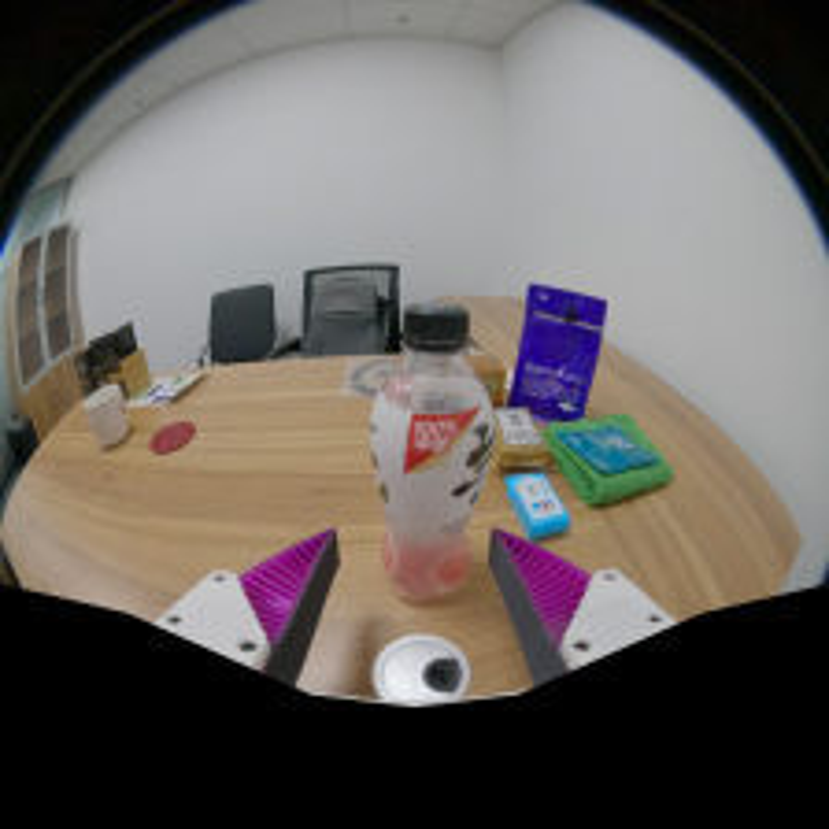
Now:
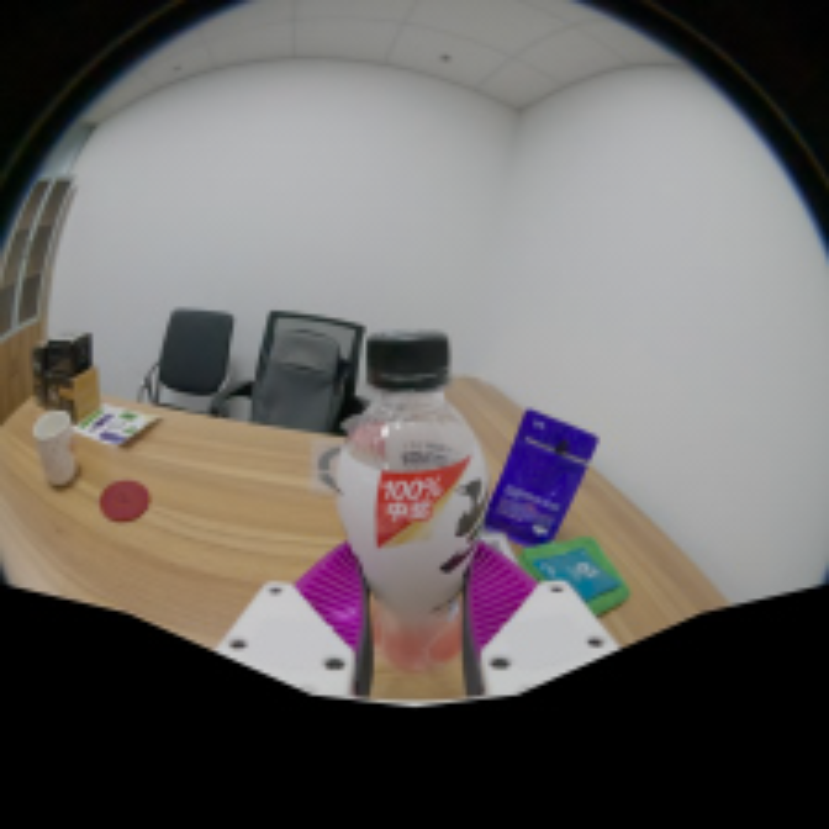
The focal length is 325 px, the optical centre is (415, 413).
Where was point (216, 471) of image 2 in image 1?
[257, 398]
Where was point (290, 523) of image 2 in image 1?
[319, 423]
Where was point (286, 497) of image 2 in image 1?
[318, 405]
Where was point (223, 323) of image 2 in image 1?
[264, 294]
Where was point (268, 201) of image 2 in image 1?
[278, 177]
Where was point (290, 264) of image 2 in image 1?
[315, 226]
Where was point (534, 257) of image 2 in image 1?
[547, 171]
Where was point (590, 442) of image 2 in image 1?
[598, 306]
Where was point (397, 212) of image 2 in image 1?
[406, 157]
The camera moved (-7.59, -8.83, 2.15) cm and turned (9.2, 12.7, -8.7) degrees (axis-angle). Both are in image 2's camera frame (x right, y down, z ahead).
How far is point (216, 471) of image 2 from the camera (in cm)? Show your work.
In image 1: (257, 398)
Lens distortion: too large to triangulate
Estimated depth ≈ 42.8 cm
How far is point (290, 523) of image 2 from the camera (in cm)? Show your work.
In image 1: (319, 423)
Lens distortion: too large to triangulate
Estimated depth ≈ 38.4 cm
